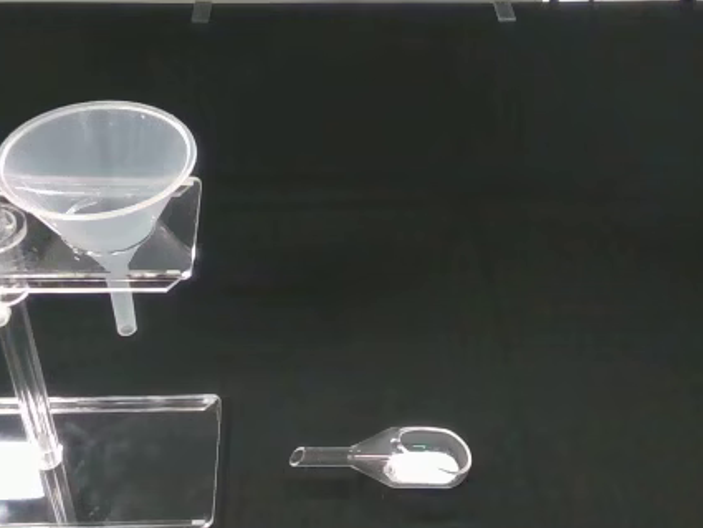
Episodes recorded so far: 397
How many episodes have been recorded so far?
397 episodes have been recorded so far.
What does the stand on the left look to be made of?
Clear plastic, likely acrylic
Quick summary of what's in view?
A funnel sits in a clear stand on the left, and a clear scoop holding something white lies on a black surface.
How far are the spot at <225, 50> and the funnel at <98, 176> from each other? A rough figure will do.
0.48 metres
